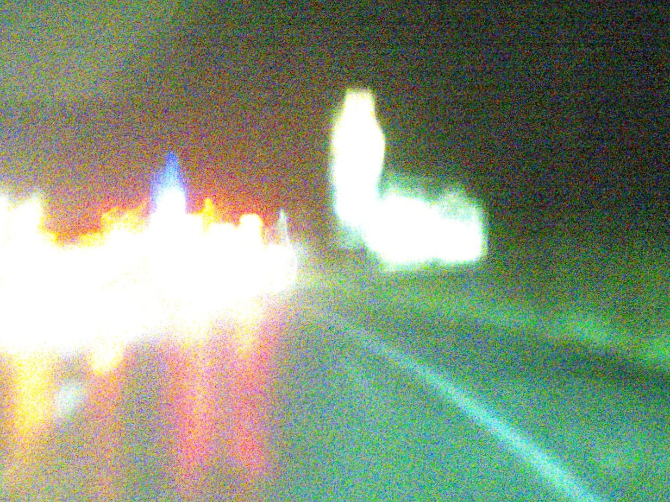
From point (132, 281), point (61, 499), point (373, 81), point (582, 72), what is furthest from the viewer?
point (582, 72)

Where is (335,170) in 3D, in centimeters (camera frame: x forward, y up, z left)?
(4162, 179, -1)

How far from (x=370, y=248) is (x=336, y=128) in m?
3.63

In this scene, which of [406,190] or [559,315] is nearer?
[559,315]

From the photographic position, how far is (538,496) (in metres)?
10.7

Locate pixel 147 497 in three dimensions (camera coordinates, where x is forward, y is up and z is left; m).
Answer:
(10.40, -1.37, 1.05)

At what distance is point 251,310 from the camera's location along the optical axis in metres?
38.0

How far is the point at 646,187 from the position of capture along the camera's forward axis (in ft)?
107

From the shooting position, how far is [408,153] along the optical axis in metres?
41.6

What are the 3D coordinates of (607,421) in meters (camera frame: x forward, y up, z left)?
(15.54, -1.41, -2.27)

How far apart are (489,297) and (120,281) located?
30.8ft

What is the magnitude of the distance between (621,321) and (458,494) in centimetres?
1777

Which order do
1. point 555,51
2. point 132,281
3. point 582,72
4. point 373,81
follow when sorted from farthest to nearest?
point 555,51 → point 582,72 → point 373,81 → point 132,281

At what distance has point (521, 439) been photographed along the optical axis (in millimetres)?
13501

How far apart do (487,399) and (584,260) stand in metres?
17.1

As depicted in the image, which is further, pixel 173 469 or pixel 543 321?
pixel 543 321

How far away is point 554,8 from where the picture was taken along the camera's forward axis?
60620 mm

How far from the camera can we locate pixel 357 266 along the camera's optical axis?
3905 centimetres

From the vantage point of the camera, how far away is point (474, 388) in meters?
17.7

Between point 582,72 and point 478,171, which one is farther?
point 582,72

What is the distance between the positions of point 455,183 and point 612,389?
2026 centimetres

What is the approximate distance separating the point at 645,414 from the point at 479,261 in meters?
21.6

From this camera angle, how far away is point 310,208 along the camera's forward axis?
41550mm
